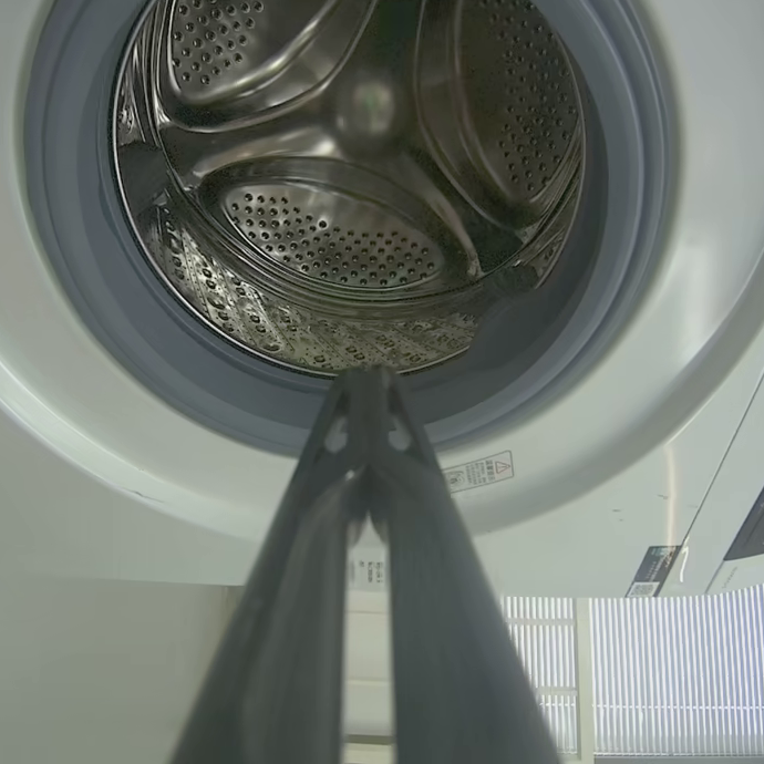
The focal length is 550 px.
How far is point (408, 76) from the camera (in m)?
0.59
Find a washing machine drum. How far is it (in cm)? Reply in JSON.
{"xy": [348, 189], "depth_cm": 66.8}
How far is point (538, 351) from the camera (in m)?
0.34
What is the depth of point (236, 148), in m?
0.65
